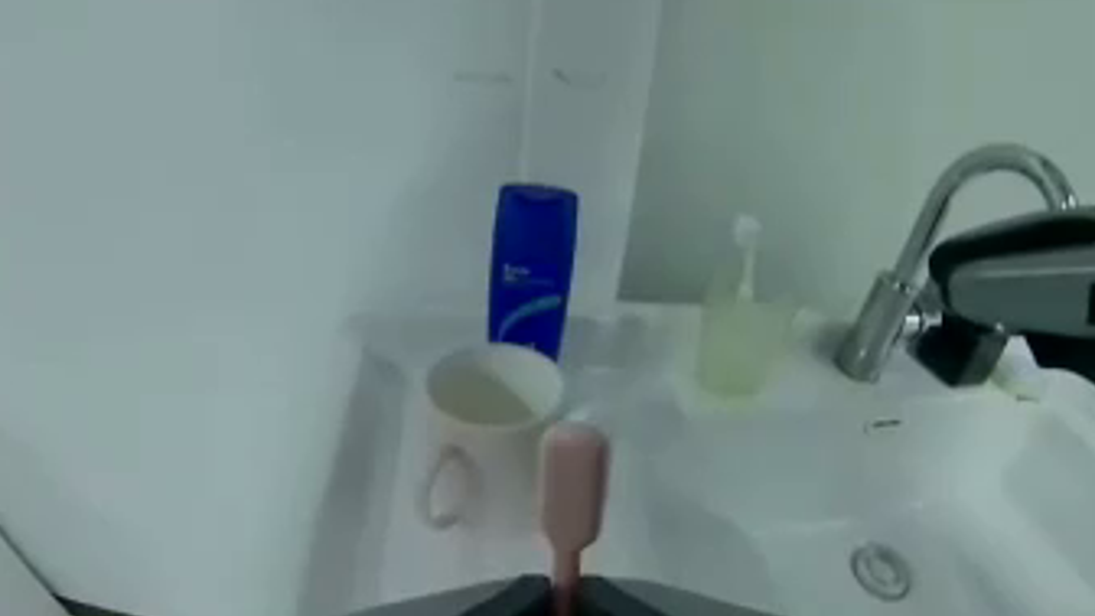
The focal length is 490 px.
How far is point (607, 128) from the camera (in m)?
0.373
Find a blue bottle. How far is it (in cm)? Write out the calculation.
Pixel: (532, 265)
Edge pixels: (488, 265), (573, 275)
Size in pixels = √((573 − 488)² + (275 − 265)²) = 86 px
Physical size ≈ 5.6 cm
Distance = focal length × physical size / size in pixels = 490 × 5.6 / 86 = 31.9 cm
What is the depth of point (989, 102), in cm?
52.2
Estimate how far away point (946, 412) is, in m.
0.446
